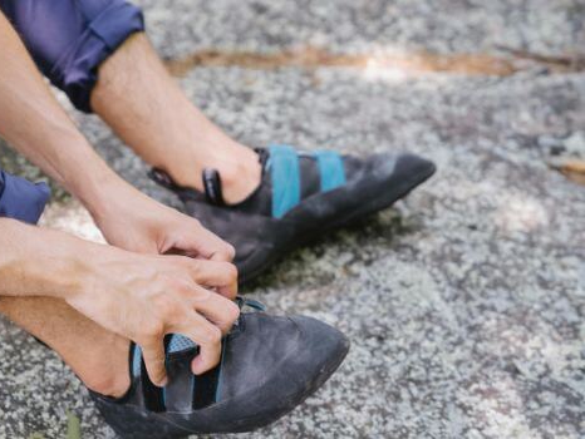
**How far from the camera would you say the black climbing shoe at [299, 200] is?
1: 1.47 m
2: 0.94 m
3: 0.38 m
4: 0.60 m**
1

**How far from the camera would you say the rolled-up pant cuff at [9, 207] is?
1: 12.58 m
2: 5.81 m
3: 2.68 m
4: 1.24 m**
4

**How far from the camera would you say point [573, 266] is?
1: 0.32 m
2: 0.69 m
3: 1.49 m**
3

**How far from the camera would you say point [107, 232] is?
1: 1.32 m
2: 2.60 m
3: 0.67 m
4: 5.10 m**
1

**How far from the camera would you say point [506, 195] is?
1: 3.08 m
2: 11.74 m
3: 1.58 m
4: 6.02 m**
3

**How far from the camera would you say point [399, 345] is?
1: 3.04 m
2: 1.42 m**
2

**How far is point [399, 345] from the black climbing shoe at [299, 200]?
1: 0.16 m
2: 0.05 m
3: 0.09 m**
1

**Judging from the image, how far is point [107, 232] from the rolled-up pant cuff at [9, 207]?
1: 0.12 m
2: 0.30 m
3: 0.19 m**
1

